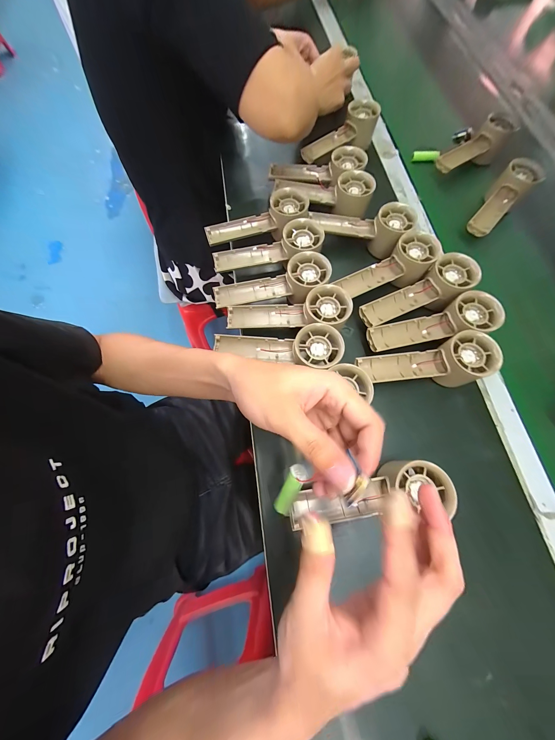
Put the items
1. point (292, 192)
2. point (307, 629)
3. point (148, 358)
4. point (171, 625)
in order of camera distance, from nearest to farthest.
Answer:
point (307, 629), point (148, 358), point (292, 192), point (171, 625)

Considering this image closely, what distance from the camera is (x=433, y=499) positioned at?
0.504 ft

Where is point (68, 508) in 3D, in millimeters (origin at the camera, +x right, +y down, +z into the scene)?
(-183, 121, 214)

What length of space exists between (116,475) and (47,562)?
0.298ft

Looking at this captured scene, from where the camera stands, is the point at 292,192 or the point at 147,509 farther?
the point at 292,192

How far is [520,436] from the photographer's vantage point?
0.989 feet

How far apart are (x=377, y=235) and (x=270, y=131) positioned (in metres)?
0.21

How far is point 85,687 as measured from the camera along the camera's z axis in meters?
0.22

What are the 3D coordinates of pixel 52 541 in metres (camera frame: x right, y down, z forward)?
(-0.179, 0.137, 0.194)

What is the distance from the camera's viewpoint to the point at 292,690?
0.474 feet

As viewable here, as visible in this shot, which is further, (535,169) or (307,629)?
(535,169)

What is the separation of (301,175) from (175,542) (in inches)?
24.16

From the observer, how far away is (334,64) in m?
0.43

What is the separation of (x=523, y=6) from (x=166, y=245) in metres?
1.41

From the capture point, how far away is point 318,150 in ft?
1.45

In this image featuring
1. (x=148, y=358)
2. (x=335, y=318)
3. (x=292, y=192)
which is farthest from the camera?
(x=292, y=192)

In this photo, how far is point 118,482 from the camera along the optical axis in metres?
0.28

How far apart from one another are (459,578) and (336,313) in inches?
10.03

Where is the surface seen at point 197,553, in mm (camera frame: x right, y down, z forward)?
(-129, 297, 394)

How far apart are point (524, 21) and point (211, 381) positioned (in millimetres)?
1647

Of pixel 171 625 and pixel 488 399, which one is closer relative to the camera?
pixel 488 399

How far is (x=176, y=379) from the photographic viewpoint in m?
0.25

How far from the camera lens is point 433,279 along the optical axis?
0.33 metres
